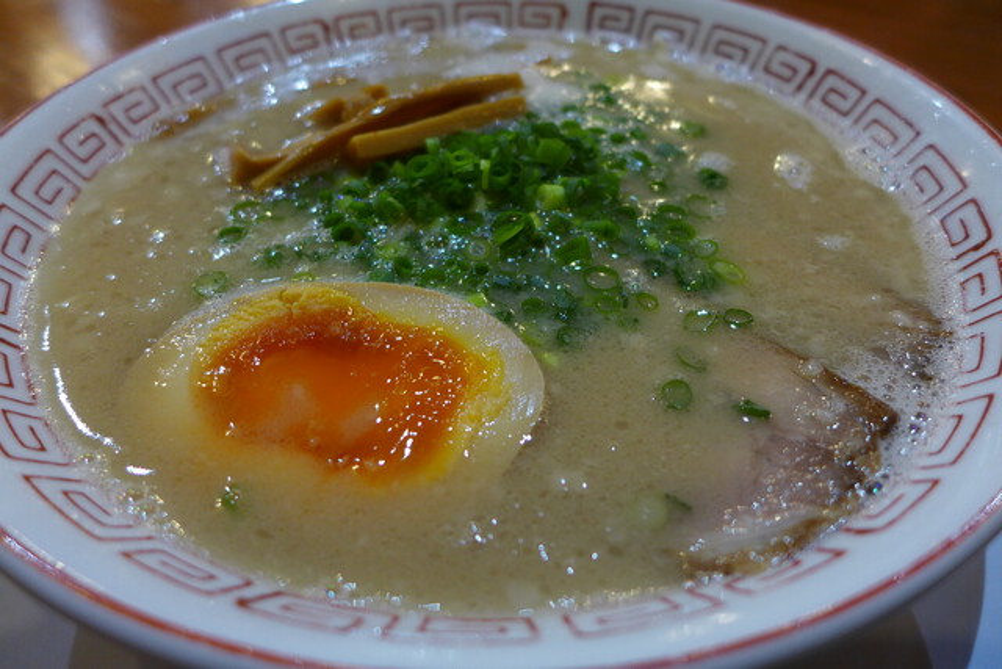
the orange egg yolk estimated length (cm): 3.6
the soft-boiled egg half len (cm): 5.8
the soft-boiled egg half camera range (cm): 16.5
